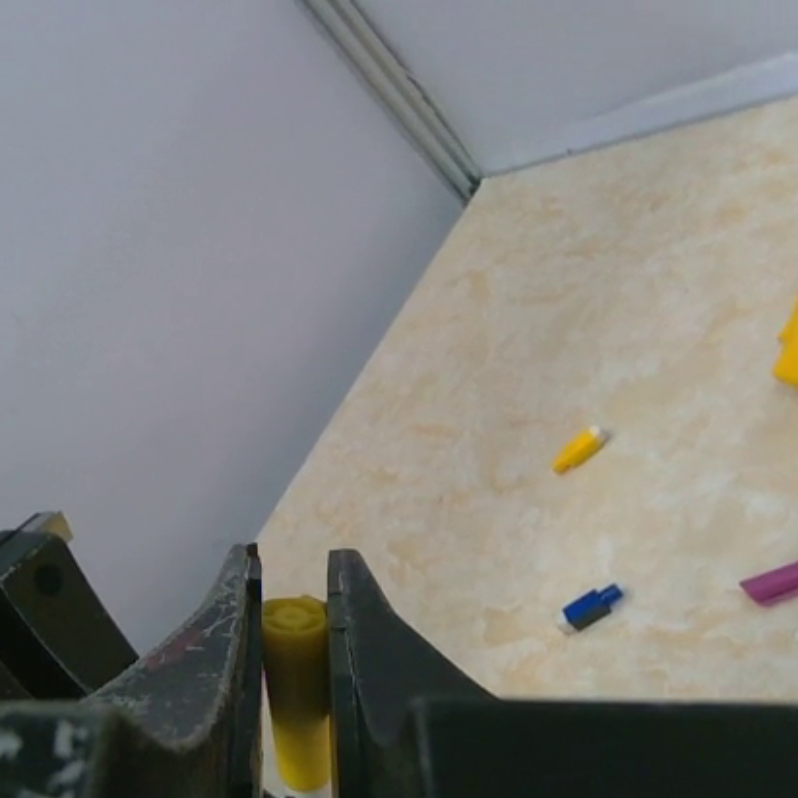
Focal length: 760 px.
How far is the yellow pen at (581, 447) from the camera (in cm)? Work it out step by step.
Physical span ≈ 4.0 cm
Edge pixels: (555, 469), (603, 430)
Span in pixels = √((603 - 555)² + (469 - 430)²) = 62 px
Depth = focal length · physical span / span in pixels = 760 · 4.0 / 62 = 49.0 cm
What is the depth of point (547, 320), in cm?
61.9
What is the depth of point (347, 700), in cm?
8.4
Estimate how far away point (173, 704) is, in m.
0.080
